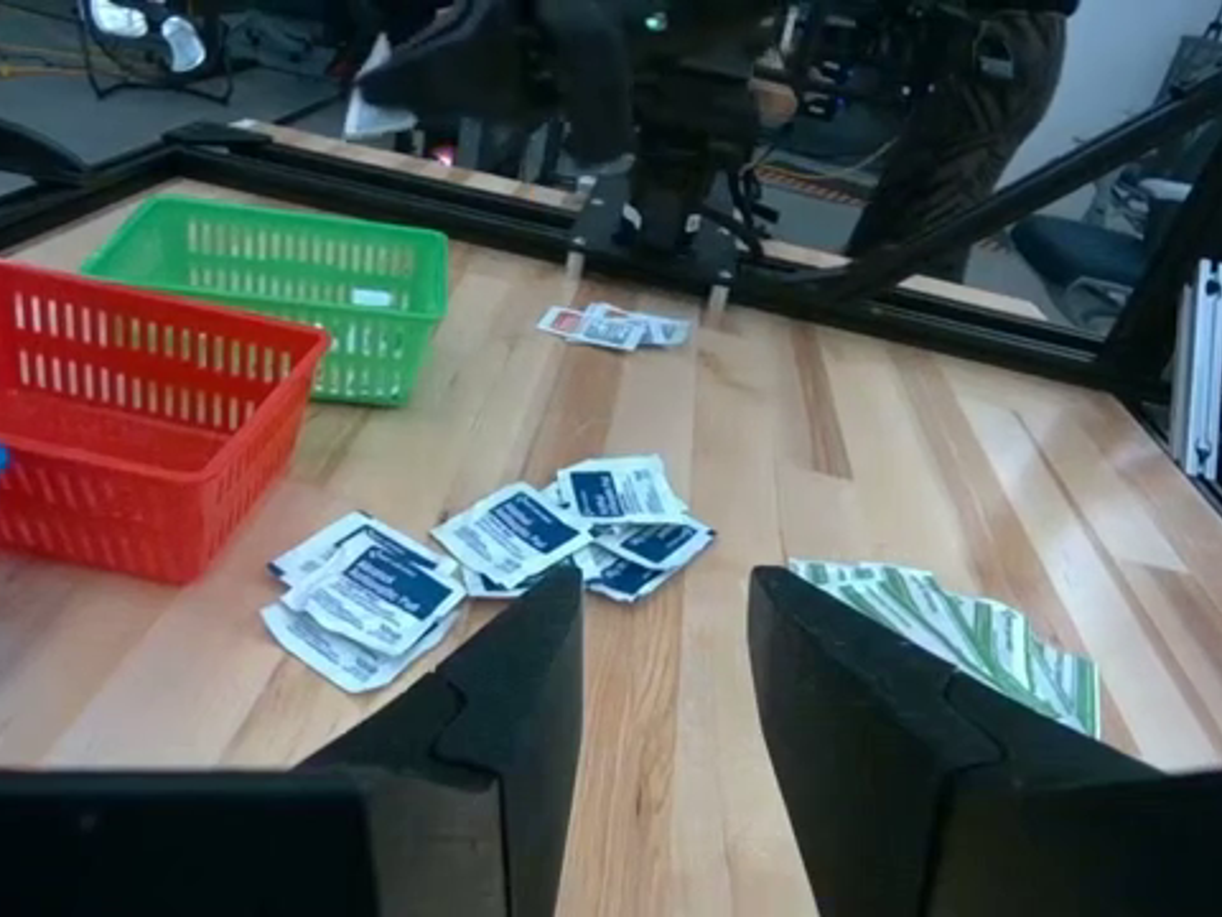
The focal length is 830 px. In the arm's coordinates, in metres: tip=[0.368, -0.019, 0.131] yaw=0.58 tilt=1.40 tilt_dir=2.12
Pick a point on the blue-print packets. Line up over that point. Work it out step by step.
Blue-print packets: at (512, 531)
Spot straight below the gripper: below the image
Error right in the image ≈ -0.027 m
Error up in the image ≈ 0.193 m
Image right, in the arm's axes = (cos(yaw), sin(yaw)) = (cos(0.58), sin(0.58)) = (0.836, 0.548)
Image up, in the arm's axes = (-sin(yaw), cos(yaw)) = (-0.548, 0.836)
Move = error right × image right + error up × image up = -0.027 × (0.836, 0.548) + 0.193 × (-0.548, 0.836) = (-0.128, 0.147) m
New position = tip + move = (0.368, -0.019) + (-0.128, 0.147) = (0.240, 0.128) m
Length of the move = √((-0.128)² + 0.147²) = 0.195 m
Lined up already (within 0.02 m)? 0.195 ≥ 0.02, so no
